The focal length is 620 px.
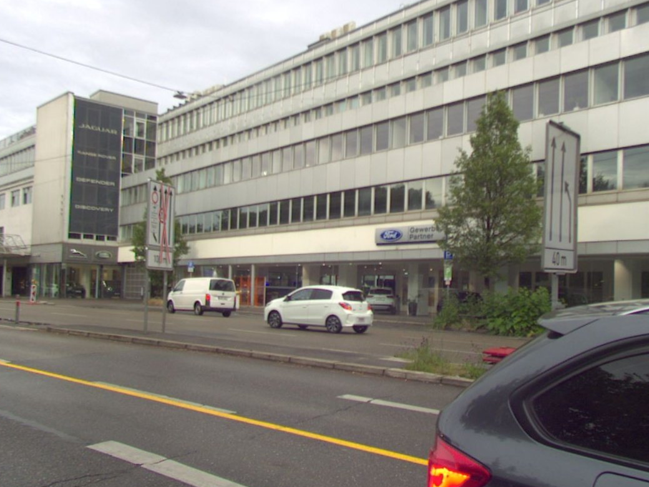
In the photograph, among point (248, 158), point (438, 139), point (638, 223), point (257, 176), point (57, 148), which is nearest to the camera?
point (638, 223)

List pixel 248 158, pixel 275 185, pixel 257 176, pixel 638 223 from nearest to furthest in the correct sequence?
pixel 638 223 < pixel 275 185 < pixel 248 158 < pixel 257 176

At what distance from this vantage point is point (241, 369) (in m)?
10.1

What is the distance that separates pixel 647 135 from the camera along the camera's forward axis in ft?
79.2

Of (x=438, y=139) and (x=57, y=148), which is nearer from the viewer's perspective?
(x=438, y=139)

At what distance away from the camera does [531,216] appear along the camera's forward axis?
2483cm

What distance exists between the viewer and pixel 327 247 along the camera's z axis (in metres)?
37.5

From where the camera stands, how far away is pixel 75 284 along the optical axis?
69973mm

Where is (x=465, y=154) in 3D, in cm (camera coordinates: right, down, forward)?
(593, -363, 2646)

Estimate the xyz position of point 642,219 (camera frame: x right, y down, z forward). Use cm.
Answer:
(1207, -88, 2400)

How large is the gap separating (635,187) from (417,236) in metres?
10.1

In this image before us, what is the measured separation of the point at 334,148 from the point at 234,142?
660 inches

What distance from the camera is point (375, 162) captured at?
35.0 m

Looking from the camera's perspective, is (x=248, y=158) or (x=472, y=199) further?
(x=248, y=158)

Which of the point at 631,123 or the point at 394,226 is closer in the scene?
the point at 631,123

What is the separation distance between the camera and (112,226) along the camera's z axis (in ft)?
201

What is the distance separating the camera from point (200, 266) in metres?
49.1

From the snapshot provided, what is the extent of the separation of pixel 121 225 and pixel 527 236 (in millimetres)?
46038

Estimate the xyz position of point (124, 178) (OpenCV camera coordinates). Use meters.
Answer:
(-20.04, -6.33, 62.21)

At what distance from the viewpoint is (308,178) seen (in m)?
39.3

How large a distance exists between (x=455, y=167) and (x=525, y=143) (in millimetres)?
3866

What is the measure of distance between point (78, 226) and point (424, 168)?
129 ft

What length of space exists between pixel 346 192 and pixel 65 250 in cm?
3329
